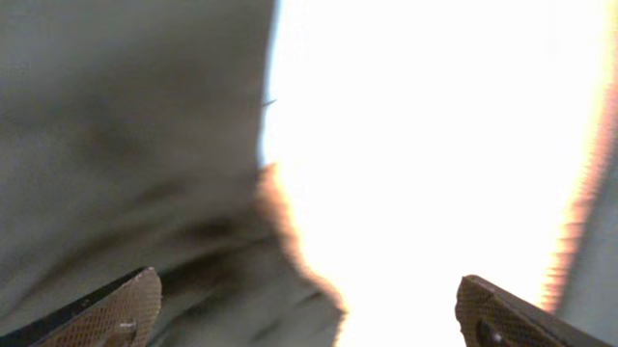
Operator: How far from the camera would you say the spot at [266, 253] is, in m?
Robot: 0.216 meters.
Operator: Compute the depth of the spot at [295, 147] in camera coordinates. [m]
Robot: 0.213 meters.
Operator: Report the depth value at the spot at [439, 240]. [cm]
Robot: 23.7 centimeters.
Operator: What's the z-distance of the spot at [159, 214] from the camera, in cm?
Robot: 19.4 centimeters.
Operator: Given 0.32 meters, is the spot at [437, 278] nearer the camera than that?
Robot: Yes.
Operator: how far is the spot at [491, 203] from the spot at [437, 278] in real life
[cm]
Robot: 7.0 centimeters.
